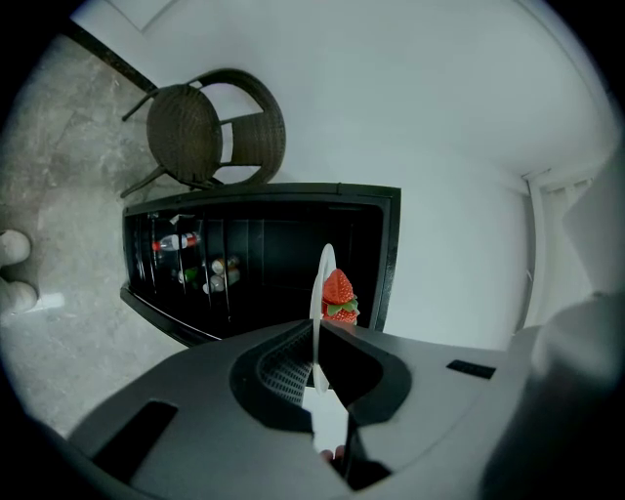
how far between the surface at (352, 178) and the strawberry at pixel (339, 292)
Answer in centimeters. About 79.9 centimeters.
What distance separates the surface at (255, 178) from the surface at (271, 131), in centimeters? About 26.5 centimeters.
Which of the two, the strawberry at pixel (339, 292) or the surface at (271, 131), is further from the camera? The surface at (271, 131).
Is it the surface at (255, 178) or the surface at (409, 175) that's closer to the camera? The surface at (255, 178).
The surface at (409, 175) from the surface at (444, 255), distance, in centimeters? About 52.2 centimeters.
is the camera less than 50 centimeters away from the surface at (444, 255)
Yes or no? No.
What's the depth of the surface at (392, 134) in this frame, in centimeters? About 69.5 centimeters.
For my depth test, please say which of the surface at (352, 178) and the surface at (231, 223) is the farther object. The surface at (352, 178).
